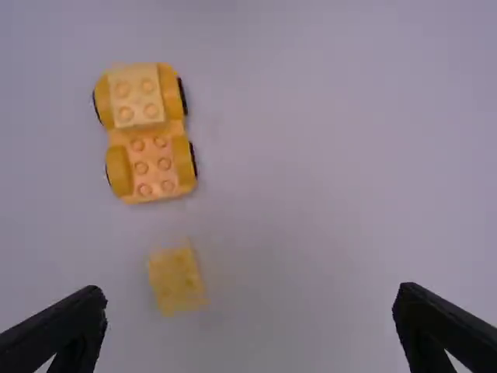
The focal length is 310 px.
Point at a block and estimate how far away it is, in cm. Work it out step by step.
Location: (175, 279)
Opposite edges: (166, 250), (185, 310)
Apparent span = √((185 - 166)² + (310 - 250)²) = 63 px
Physical span ≈ 4.3 cm
Depth = focal length × physical span / apparent span = 310 × 4.3 / 63 = 21.2 cm
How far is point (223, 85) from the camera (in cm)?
24.1
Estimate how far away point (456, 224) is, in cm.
26.1
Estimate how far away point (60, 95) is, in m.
0.22
